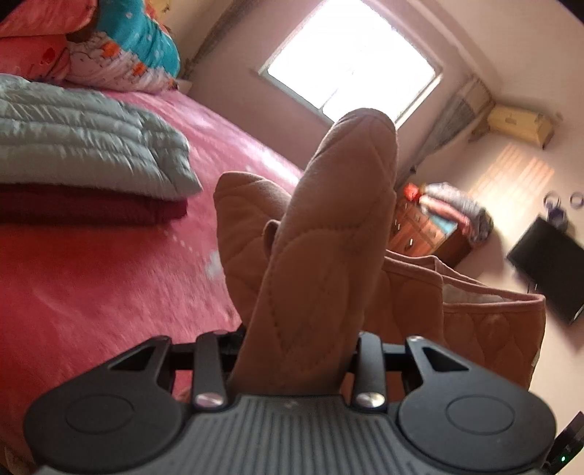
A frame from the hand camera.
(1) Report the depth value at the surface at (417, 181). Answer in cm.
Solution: Roughly 232.7 centimetres.
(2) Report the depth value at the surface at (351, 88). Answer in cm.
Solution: Roughly 210.6 centimetres.
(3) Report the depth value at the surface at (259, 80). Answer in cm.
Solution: Roughly 204.9 centimetres.
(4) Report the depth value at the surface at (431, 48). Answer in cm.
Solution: Roughly 176.9 centimetres.
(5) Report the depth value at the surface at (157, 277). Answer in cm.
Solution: Roughly 36.1 centimetres.
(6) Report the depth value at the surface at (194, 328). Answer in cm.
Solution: Roughly 33.7 centimetres.
